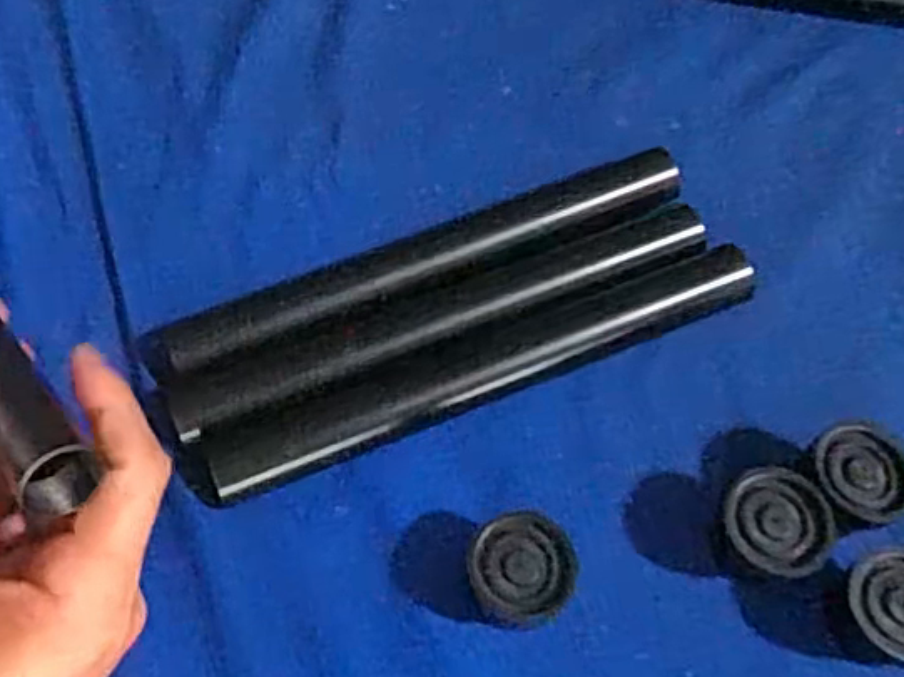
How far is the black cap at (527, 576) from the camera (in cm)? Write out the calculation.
Endpoints: (519, 511), (519, 628)
Real size: about 4.0 cm
Size in the image = 628 - 511 = 117 px
Focal length: about 940 px
Depth = focal length * real size / size in the image = 940 * 4.0 / 117 = 32.1 cm
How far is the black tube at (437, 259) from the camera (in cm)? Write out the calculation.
Endpoints: (145, 360), (677, 165)
Real size: about 23.4 cm
Size in the image = sqrt((677 - 145)^2 + (360 - 165)^2) = 567 px
Depth = focal length * real size / size in the image = 940 * 23.4 / 567 = 38.8 cm
